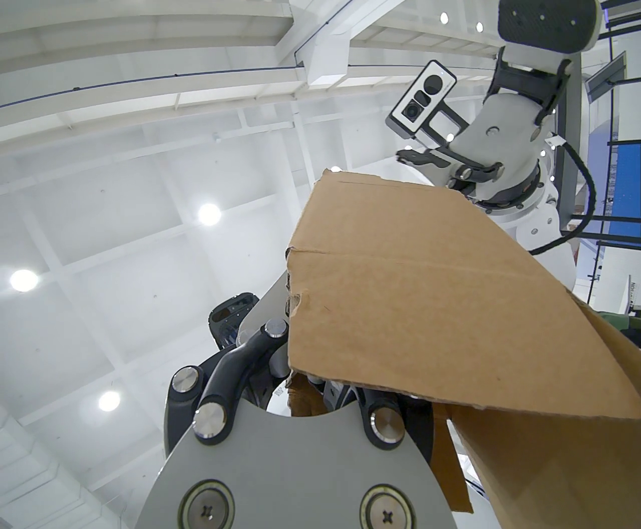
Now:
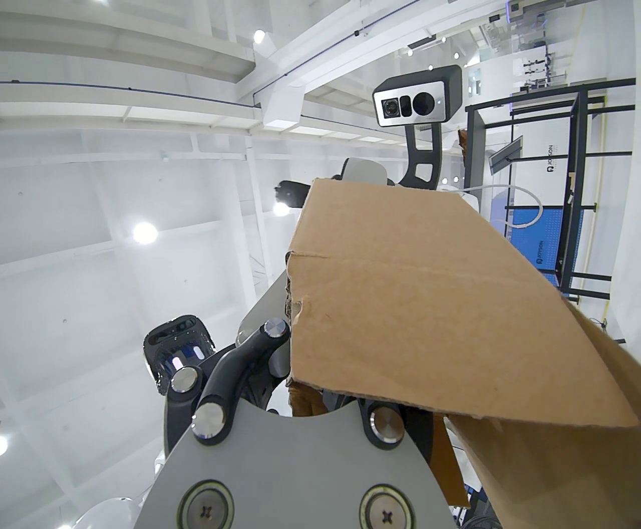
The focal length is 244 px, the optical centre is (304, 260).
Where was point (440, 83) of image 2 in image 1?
moved
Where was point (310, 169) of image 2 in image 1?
[364, 125]
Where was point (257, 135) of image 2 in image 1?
[303, 98]
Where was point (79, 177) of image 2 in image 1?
[148, 168]
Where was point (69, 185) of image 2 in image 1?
[142, 177]
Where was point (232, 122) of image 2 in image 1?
[275, 90]
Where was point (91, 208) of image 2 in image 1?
[163, 195]
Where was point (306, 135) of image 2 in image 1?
[356, 87]
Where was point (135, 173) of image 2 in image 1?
[194, 157]
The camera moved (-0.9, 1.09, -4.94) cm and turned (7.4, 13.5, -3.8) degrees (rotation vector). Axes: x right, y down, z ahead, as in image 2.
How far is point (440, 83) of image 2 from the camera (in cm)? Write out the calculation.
Match in image 1: it moved, so can't triangulate
Depth ≈ 16.0 cm
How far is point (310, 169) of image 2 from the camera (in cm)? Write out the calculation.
Match in image 1: (364, 125)
Lens distortion: small
Corrected for the turn = (364, 125) rotated by (-7.4, -13.5, 3.8) degrees = (311, 169)
Disparity in x = 311 - 310 = 1 px, too small to triangulate
Depth ≈ 449.2 cm
